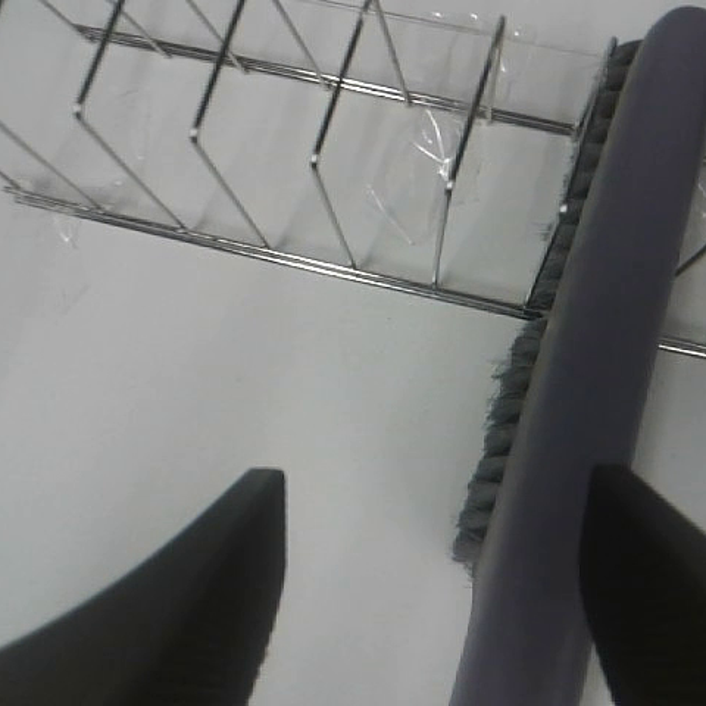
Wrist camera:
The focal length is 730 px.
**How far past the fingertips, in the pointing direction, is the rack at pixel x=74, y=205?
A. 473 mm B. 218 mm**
B

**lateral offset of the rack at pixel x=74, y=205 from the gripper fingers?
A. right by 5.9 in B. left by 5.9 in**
B

